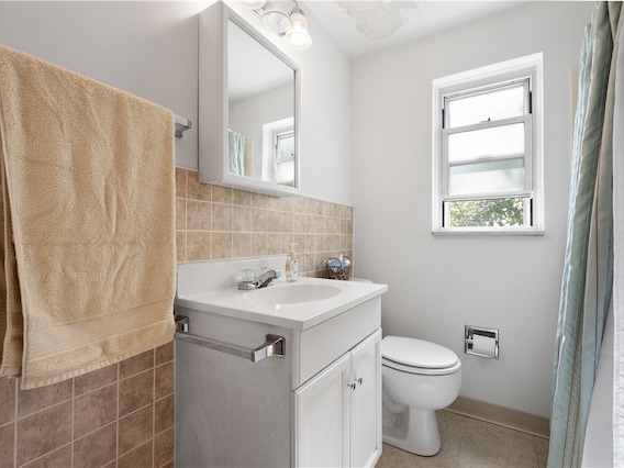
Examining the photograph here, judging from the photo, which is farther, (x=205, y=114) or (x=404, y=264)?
(x=404, y=264)

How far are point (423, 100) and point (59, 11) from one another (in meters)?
1.88

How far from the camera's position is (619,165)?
36.8 inches

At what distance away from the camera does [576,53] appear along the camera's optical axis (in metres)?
1.60

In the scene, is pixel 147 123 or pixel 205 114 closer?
pixel 147 123

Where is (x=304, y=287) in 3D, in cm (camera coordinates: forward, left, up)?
(139, 3, -25)

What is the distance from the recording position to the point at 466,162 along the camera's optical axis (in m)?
1.98

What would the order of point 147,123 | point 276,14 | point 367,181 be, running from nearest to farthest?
point 147,123 < point 276,14 < point 367,181

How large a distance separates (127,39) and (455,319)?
209cm

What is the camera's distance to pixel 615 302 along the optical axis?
929 mm

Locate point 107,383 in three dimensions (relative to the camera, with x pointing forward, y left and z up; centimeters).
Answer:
(88, 61, -44)

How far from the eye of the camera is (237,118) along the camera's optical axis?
3.93 ft

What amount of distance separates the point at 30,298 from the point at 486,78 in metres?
2.42

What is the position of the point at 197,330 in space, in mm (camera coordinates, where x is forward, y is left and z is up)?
(1004, 386, -324)

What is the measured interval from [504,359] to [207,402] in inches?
66.0

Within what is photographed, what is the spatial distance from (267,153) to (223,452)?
1.15 metres

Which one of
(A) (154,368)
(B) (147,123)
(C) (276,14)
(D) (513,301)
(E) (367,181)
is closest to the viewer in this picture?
(B) (147,123)

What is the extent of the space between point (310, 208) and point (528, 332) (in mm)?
1434

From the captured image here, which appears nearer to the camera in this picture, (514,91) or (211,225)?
(211,225)

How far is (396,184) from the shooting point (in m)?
2.08

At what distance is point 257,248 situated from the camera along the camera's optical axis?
4.58 ft

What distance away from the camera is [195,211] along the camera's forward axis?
112 cm

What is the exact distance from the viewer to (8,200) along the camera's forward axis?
23.0 inches
